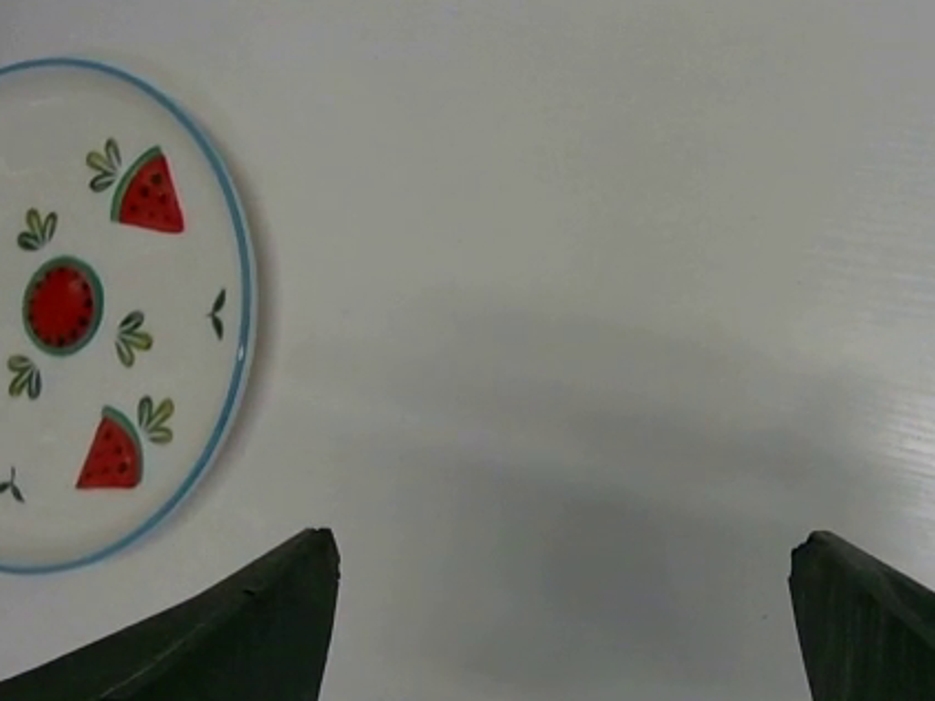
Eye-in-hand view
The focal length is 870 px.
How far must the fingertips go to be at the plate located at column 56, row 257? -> about 0.303m
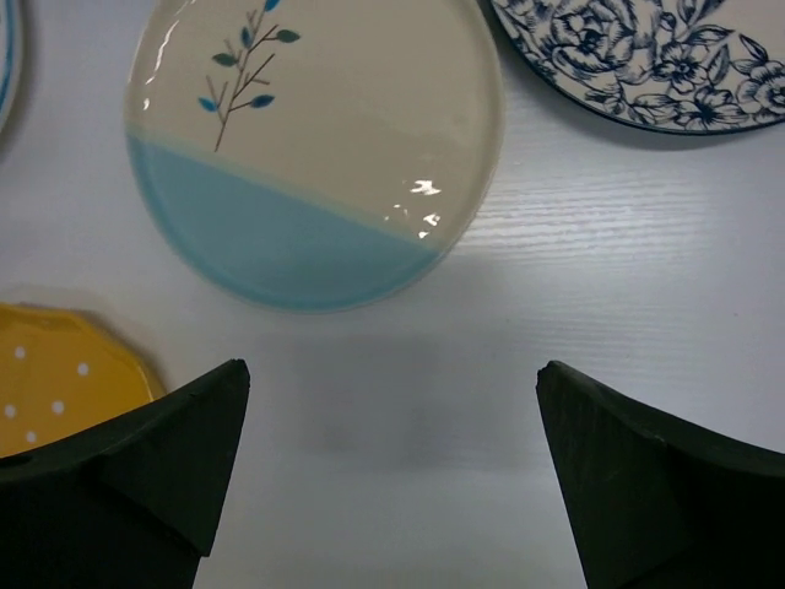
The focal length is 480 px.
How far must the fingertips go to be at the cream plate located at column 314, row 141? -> about 0.162m
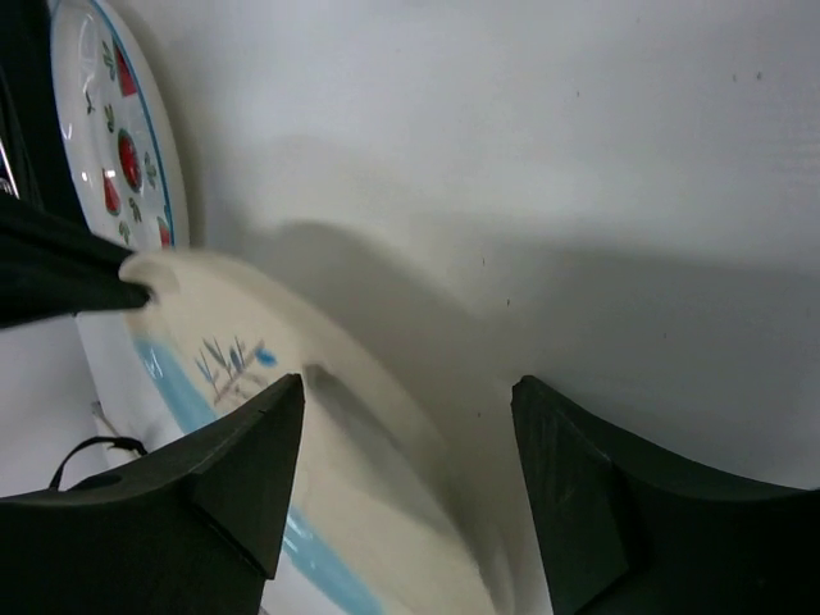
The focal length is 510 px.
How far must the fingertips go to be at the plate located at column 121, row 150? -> about 0.291m
